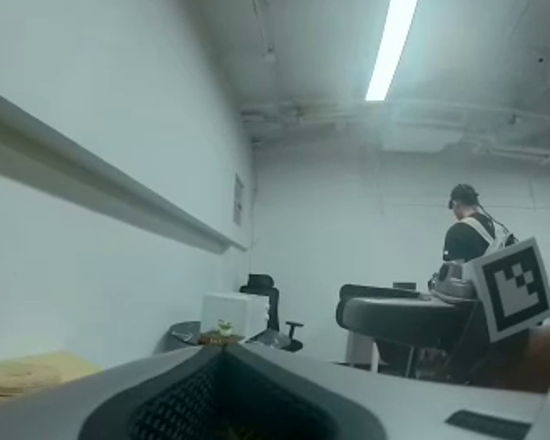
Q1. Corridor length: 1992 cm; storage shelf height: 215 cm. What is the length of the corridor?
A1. 1992 cm

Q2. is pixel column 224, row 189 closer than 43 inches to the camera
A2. No

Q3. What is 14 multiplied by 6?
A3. It's 84.

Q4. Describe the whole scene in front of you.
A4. The view shows a room with pale walls, exposed pipes along the ceiling and a long bright light. A person in a dark top and cap stands to the right, near a black and white square marker. A black office chair and a white box-like object are further back, and a dark mesh-textured object is in the foreground.

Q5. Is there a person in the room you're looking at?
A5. Yes, a person is standing on the right side of the room.

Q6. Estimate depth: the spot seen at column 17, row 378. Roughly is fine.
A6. Approx. 11 inches

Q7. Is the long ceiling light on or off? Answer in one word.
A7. On

